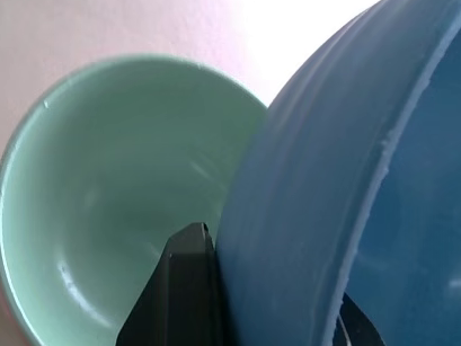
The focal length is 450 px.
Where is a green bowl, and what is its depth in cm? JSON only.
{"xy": [63, 236], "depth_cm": 16.7}
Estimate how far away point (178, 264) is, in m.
0.075
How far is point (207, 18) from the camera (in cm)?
27.4
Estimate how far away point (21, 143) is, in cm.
12.4
